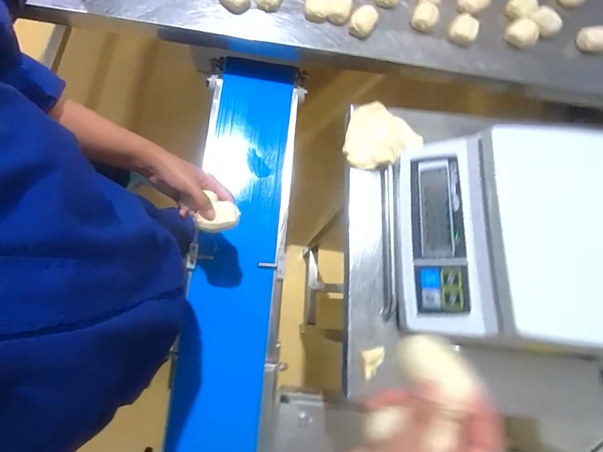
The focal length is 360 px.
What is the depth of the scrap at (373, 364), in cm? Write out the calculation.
Edge pixels: (369, 348), (368, 381)
Physical span ~ 4.1 cm
Apparent span = sqrt((369 - 368)**2 + (381 - 348)**2) = 33 px
Distance from the camera = focal length * physical span / apparent span = 360 * 4.1 / 33 = 44.7 cm
